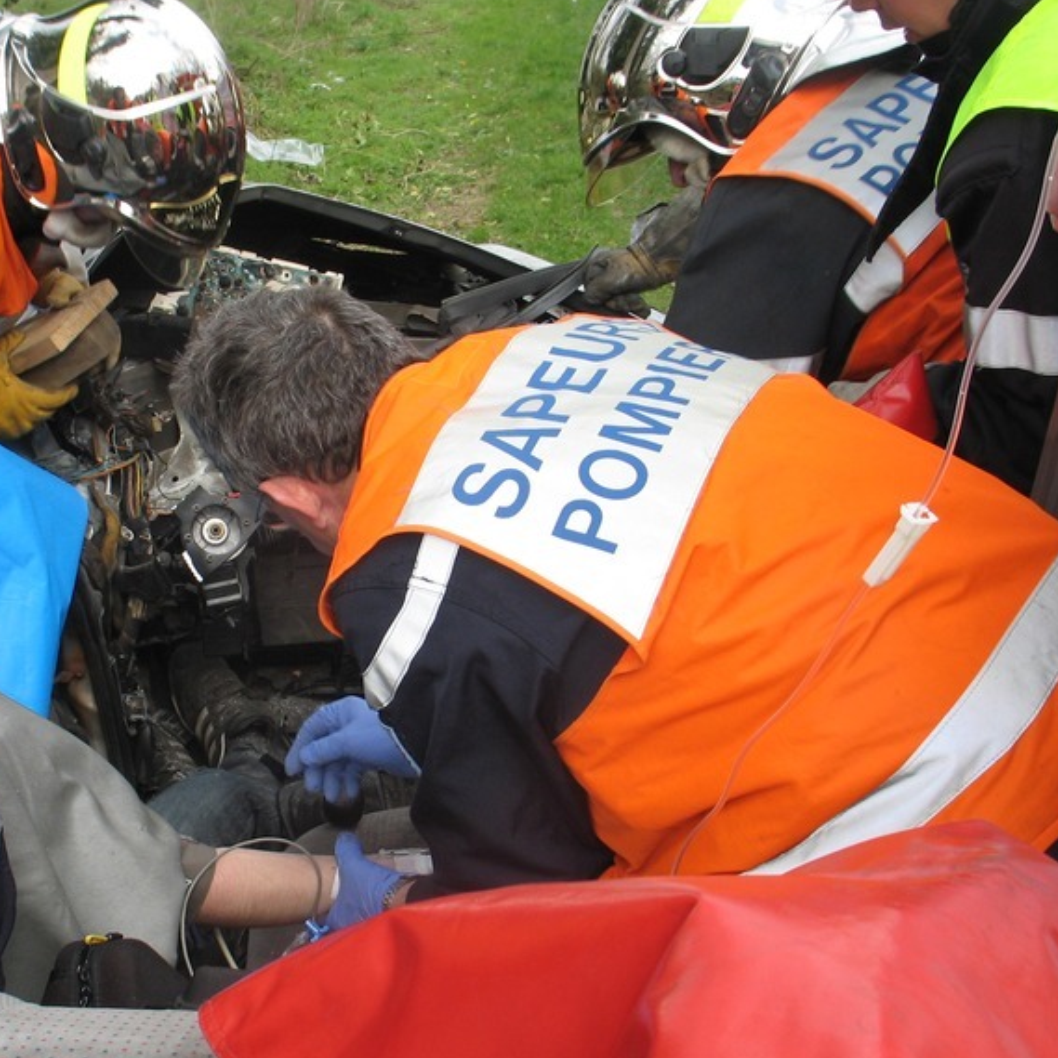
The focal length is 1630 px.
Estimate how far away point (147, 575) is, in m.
2.044
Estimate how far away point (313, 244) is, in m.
2.530
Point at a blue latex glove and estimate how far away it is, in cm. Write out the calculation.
Position in the image: (346, 750)
Edge pixels: (287, 755), (402, 748)
Span in the image = √((402 - 287)² + (755 - 748)²) = 115 px
True span ≈ 12.6 cm
Depth = focal length × true span / span in the image = 1630 × 12.6 / 115 = 178.6 cm
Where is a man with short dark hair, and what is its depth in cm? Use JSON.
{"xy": [662, 601], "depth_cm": 117.0}
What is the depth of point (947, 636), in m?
1.199
